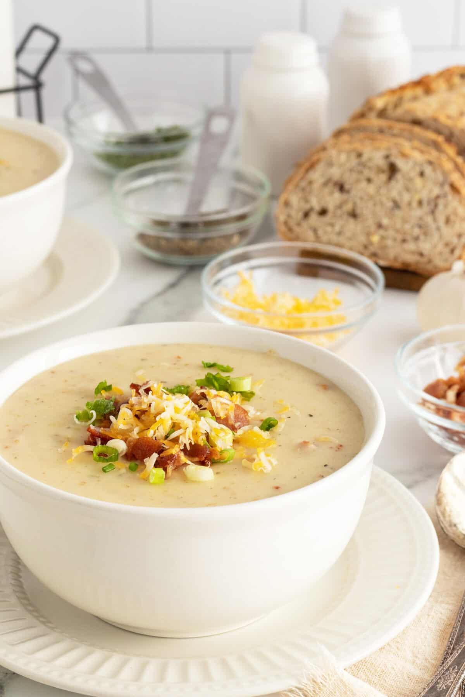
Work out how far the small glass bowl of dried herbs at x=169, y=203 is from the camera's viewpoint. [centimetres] 86.5 centimeters.
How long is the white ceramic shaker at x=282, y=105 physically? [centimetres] 10.0 centimeters.
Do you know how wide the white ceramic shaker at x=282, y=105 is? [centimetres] 5.2 centimeters.
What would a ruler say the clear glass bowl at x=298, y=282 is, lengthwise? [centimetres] 9.8 centimeters.
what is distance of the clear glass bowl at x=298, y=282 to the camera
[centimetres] 79.8 centimeters.
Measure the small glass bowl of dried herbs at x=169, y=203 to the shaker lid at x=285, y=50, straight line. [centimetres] 11.5 centimeters.
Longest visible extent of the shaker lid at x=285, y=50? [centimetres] 3.8 centimeters.
